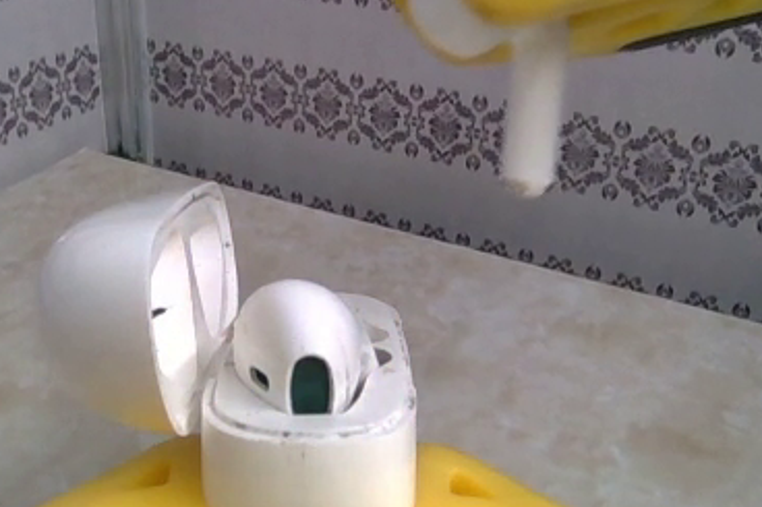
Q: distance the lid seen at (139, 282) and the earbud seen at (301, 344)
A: 15 millimetres
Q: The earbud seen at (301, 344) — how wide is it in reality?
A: 13 millimetres
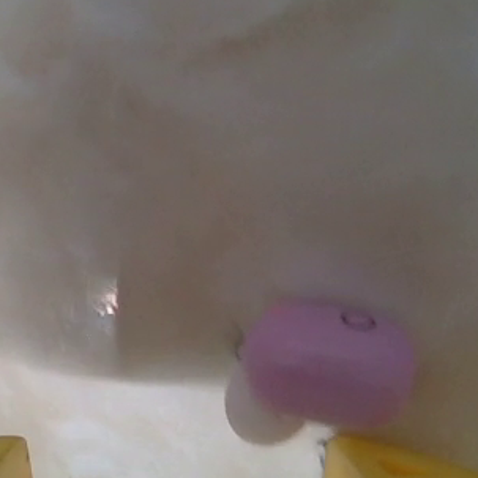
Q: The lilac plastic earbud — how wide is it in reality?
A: 16 millimetres
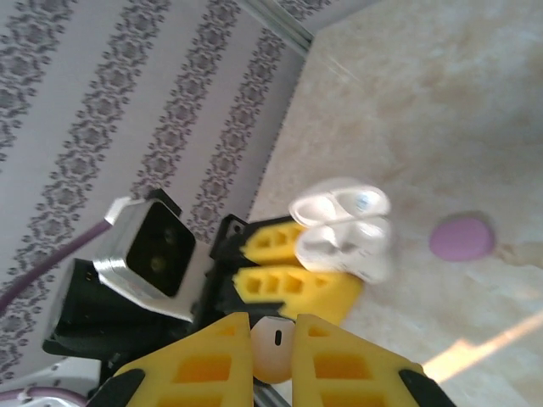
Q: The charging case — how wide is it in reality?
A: 42 millimetres
